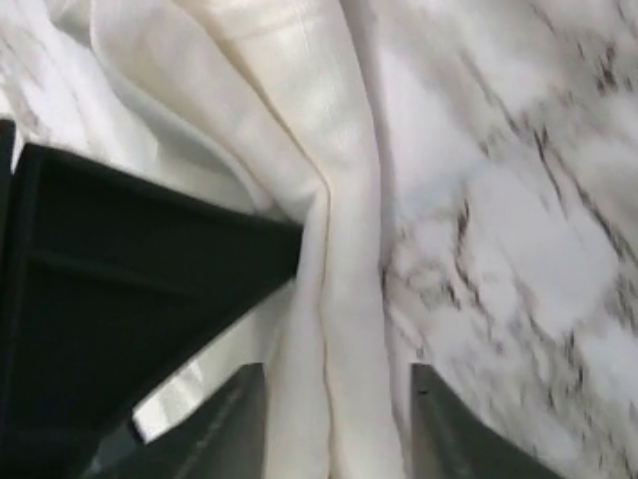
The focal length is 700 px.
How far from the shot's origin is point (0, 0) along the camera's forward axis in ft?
0.98

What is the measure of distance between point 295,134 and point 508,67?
0.06 m

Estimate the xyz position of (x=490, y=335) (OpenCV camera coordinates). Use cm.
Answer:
(4.4, 2.5, 17.8)

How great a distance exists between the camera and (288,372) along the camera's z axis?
210mm

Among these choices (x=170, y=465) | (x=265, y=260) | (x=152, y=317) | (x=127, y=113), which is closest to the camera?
(x=170, y=465)

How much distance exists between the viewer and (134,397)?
0.16 meters

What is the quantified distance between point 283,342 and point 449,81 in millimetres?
93

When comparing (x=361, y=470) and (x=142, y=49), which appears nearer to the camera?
(x=142, y=49)

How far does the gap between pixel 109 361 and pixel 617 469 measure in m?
0.12

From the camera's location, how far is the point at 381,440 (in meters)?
0.22

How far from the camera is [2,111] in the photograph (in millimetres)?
335

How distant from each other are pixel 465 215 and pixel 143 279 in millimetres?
79

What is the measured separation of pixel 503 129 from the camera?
0.16m

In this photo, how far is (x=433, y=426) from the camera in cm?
10.4

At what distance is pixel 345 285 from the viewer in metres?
0.20

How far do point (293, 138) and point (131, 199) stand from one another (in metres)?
0.05

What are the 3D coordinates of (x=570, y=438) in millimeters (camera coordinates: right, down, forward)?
(64, 50, 170)

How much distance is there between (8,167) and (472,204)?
10.1 centimetres

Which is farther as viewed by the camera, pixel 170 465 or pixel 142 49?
pixel 142 49

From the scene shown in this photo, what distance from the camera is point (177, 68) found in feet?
0.59

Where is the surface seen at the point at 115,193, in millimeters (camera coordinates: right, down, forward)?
(-47, -10, 168)

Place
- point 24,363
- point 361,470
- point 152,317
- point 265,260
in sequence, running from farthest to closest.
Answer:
point 361,470, point 265,260, point 152,317, point 24,363

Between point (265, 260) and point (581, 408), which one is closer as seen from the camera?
point (581, 408)
